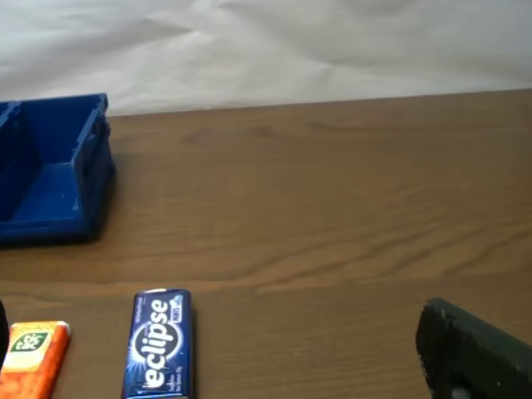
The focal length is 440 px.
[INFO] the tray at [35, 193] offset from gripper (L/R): Left by 19.5 cm.
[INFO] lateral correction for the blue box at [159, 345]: Left.
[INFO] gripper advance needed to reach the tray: 30.8 cm.
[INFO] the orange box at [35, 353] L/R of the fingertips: Left.
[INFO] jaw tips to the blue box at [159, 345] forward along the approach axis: 10.4 cm.
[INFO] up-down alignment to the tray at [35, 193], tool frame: Down by 16.7 cm.
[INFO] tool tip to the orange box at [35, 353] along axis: 10.5 cm.
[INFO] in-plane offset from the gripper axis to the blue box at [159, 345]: Left by 3.6 cm / down by 14.6 cm.
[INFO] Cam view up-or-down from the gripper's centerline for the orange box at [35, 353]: Down.
